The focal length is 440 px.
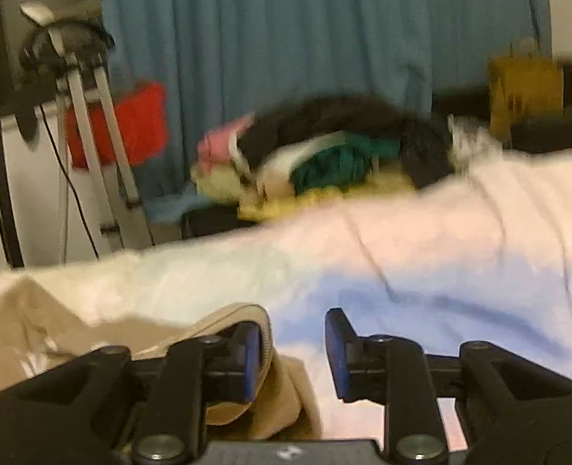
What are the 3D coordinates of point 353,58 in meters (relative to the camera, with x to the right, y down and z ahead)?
(0.239, -0.617, 1.493)

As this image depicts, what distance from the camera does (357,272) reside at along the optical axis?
47.3 centimetres

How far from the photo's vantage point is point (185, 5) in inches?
53.40

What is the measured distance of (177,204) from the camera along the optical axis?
52.85 inches

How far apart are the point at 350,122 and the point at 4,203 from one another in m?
0.959

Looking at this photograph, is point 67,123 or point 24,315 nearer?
point 24,315

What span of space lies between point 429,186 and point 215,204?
1.971 ft

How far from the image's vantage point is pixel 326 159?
3.718ft

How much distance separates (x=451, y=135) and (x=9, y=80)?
1683mm

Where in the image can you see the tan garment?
(4, 339)

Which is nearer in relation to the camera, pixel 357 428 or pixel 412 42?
pixel 357 428

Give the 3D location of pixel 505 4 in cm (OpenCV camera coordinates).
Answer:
(90.7, -93.4, 150.4)

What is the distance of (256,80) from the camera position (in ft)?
4.847

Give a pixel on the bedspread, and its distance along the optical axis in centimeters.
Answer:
[523,262], 42.2 centimeters

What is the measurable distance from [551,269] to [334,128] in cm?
83.3

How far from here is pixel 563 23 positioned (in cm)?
147.2

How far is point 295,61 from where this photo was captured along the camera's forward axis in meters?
1.480

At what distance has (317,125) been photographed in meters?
1.153

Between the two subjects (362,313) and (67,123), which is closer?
(362,313)
